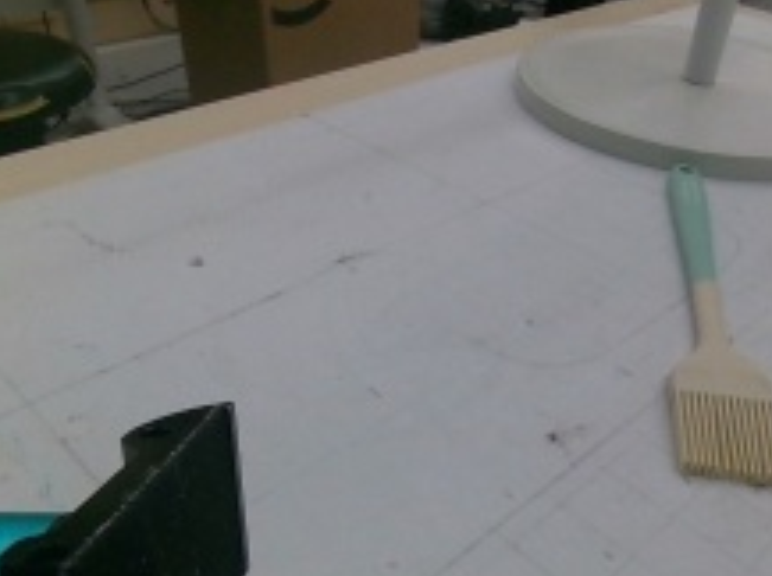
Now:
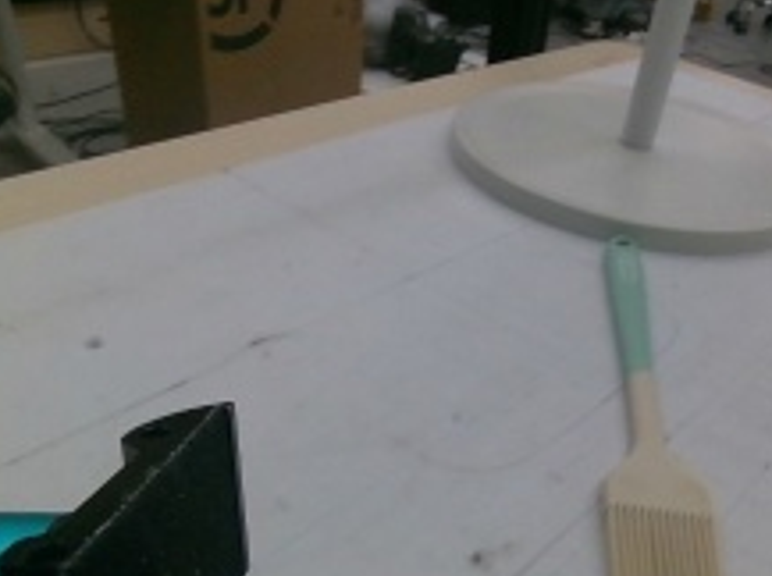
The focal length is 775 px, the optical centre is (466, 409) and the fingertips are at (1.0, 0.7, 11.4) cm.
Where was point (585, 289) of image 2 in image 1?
[650, 212]
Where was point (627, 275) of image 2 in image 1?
[690, 198]
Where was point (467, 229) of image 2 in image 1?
[536, 161]
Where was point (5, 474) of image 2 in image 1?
[131, 367]
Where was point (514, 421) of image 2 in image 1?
[584, 324]
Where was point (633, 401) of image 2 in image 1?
[697, 307]
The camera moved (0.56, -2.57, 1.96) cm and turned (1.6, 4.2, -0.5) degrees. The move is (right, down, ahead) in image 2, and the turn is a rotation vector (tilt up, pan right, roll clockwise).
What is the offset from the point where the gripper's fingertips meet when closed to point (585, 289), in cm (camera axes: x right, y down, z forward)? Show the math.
In image 1: (650, 212)
Lens distortion: small
Corrected for the turn = (650, 212) rotated by (-1.6, -4.2, 0.5) degrees = (591, 239)
Shift in y = 239 - 289 = -50 px
Pixels from centre = 239 - 409 = -170 px
Depth = (focal length * move down - pixels from centre * move ahead) / shift = (775 * (-2.57) - (-170) * 1.96) / (-50) = (-1991.75 - (-333.2)) / (-50) = -1658.55 / (-50) = 33.2 cm
Right of the camera = (x - centre x) * depth / focal length = (585 - 466) * 33.2 / 775 = 5.1 cm
Down from the camera = (y - centre y) * depth / focal length = (289 - 409) * 33.2 / 775 = -5.1 cm
Offset = (right, down, depth) - fingertips = (5.1, -5.1, 33.2) - (1.0, 0.7, 11.4) = (4.1, -5.8, 21.8) cm
Is that point where the fingertips would close? no
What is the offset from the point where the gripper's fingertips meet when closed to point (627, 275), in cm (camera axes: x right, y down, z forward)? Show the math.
In image 1: (690, 198)
Lens distortion: small
Corrected for the turn = (690, 198) rotated by (-1.6, -4.2, 0.5) degrees = (630, 226)
Shift in y = 226 - 275 = -49 px
Pixels from centre = 226 - 409 = -183 px
Depth = (focal length * move down - pixels from centre * move ahead) / shift = (775 * (-2.57) - (-183) * 1.96) / (-49) = (-1991.75 - (-358.68)) / (-49) = -1633.07 / (-49) = 33.3 cm
Right of the camera = (x - centre x) * depth / focal length = (627 - 466) * 33.3 / 775 = 6.9 cm
Down from the camera = (y - centre y) * depth / focal length = (275 - 409) * 33.3 / 775 = -5.8 cm
Offset = (right, down, depth) - fingertips = (6.9, -5.8, 33.3) - (1.0, 0.7, 11.4) = (5.9, -6.5, 21.9) cm
Is that point where the fingertips would close? no
